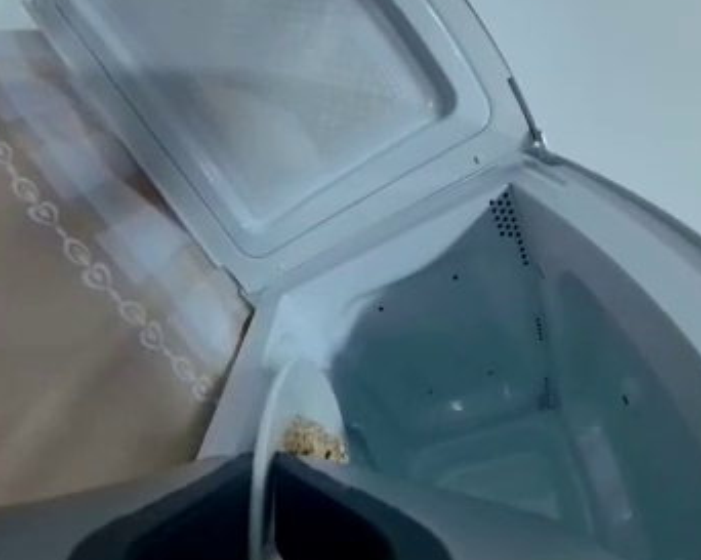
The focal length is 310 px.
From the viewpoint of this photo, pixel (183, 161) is 7.9 inches away.
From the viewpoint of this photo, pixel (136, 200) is 7.1 inches away.
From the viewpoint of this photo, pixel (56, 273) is 4.4 inches away.
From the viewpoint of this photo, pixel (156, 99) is 7.2 inches away.
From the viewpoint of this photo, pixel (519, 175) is 7.6 inches away.
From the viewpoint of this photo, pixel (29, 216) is 4.2 inches away.
